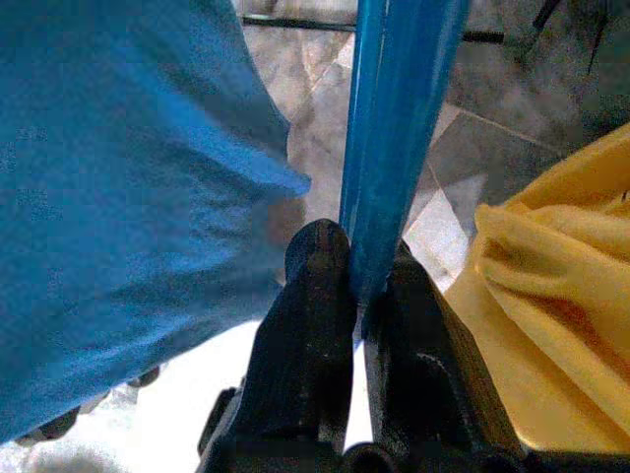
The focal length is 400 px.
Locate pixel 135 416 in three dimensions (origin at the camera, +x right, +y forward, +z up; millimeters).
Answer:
(-352, 794, -360)

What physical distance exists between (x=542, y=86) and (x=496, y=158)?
5.78 inches

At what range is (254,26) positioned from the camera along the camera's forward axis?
2.412 ft

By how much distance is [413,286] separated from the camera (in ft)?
0.24

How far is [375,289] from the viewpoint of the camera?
0.07 metres

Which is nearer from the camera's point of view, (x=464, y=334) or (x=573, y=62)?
(x=464, y=334)

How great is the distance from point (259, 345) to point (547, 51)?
82.7cm

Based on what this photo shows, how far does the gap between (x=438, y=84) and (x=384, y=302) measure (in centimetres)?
3.9

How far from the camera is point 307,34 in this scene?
0.73 m

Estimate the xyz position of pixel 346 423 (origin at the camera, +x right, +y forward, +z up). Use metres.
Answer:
(0.006, 0.069, -0.033)

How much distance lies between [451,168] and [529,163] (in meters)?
0.14

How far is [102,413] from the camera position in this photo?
0.80 metres

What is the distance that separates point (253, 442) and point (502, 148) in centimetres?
76.1

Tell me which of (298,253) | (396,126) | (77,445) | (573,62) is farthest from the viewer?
(77,445)

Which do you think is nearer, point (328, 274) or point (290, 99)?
point (328, 274)

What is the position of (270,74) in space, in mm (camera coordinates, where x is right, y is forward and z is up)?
(-80, 746, 297)

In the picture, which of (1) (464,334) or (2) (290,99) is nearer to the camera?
(1) (464,334)

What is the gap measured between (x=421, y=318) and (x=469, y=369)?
10 mm

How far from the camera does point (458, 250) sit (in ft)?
2.37

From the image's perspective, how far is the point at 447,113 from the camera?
0.71 m

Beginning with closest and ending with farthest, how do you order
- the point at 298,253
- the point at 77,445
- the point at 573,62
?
the point at 298,253 → the point at 573,62 → the point at 77,445

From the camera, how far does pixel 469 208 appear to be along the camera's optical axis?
2.356ft

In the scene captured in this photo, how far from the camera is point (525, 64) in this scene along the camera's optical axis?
0.70m
